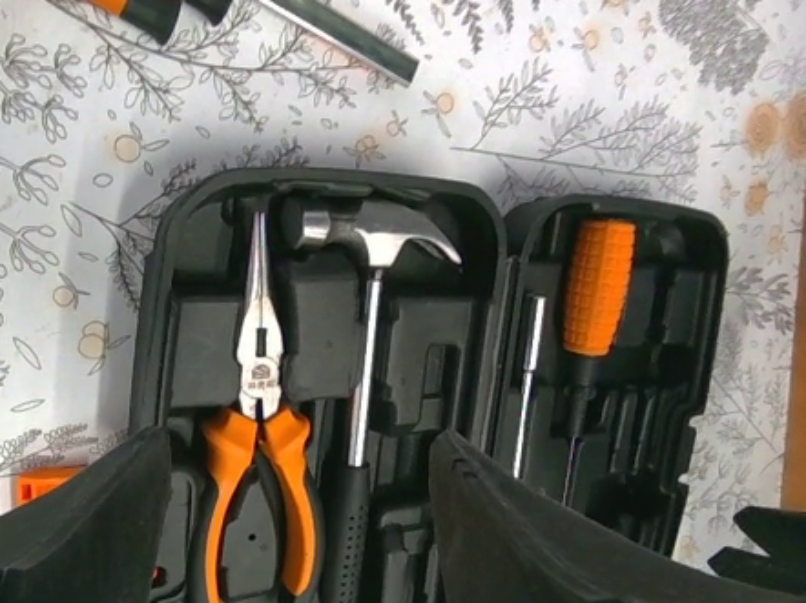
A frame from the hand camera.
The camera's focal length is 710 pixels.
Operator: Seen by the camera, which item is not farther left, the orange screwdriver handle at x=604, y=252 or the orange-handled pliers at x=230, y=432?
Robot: The orange screwdriver handle
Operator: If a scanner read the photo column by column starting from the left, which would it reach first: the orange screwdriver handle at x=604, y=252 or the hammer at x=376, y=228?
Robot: The hammer
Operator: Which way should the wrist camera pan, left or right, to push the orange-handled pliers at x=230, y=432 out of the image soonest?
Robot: Right
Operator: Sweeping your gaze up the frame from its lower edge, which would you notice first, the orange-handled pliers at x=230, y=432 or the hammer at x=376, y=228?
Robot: The orange-handled pliers
